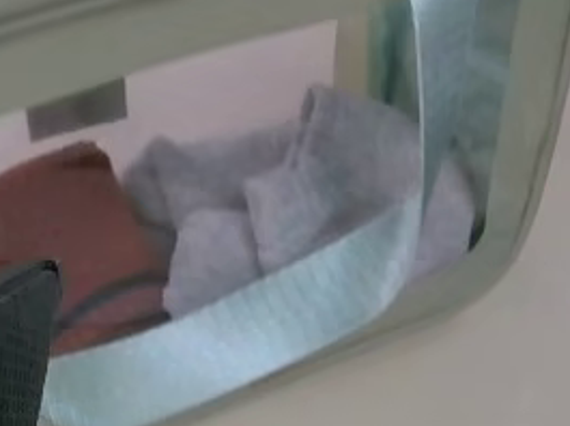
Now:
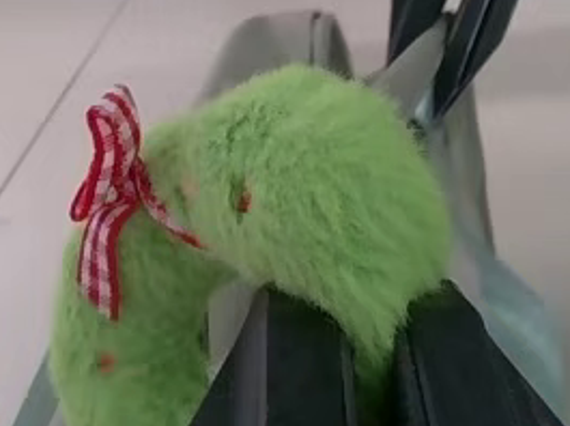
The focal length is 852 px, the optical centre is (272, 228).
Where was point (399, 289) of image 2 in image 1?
moved
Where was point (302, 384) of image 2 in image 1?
on the gripper
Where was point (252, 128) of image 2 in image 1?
moved
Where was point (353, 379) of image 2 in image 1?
on the gripper
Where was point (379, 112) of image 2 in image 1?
moved
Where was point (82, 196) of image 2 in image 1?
moved
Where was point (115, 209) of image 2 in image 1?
moved
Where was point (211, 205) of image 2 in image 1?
moved
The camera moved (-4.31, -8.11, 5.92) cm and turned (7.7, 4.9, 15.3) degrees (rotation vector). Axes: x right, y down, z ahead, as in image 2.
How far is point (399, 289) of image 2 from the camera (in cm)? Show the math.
In image 1: it moved, so can't triangulate
Depth ≈ 7.7 cm
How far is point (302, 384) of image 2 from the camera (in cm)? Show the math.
In image 1: it moves with the camera, so can't triangulate
Depth ≈ 6.9 cm
